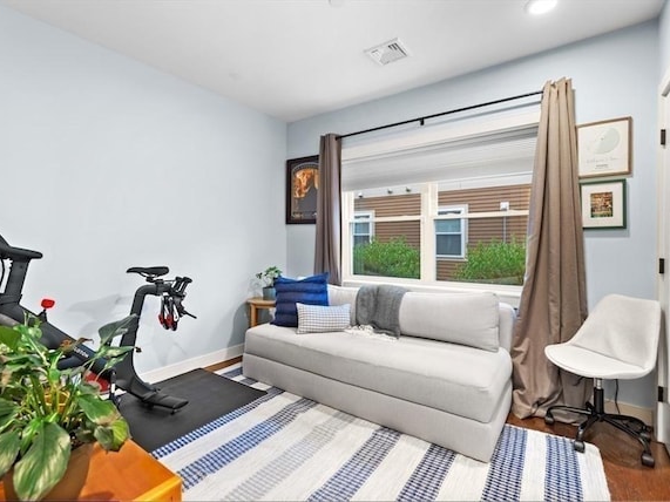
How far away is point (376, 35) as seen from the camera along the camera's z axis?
8.39 ft

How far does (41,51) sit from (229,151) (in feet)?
5.27

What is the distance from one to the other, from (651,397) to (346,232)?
9.38 ft

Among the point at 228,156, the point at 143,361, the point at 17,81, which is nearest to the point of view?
the point at 17,81

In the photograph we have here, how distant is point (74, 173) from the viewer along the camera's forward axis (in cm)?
256

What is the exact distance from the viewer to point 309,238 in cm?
417

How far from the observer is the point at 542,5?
86.8 inches

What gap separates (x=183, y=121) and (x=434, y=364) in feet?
9.84

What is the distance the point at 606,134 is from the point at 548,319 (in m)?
1.39

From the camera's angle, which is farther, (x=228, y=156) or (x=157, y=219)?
(x=228, y=156)

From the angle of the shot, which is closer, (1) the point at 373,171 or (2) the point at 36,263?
(2) the point at 36,263

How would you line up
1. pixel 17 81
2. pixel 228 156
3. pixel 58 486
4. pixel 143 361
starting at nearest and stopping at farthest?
pixel 58 486 → pixel 17 81 → pixel 143 361 → pixel 228 156

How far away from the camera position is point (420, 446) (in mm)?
2114

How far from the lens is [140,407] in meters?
2.56

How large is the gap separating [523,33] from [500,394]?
2.50 m

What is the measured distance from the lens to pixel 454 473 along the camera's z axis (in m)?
1.87

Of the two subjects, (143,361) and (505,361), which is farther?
(143,361)

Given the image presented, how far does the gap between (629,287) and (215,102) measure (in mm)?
3875

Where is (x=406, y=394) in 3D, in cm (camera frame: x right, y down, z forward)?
(45, 92, 222)

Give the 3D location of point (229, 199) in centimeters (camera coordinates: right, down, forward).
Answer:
(-112, -54, 368)

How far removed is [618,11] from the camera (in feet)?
7.46

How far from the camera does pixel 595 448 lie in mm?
2093

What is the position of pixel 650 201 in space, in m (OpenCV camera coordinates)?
(2.14, -0.34, 2.38)
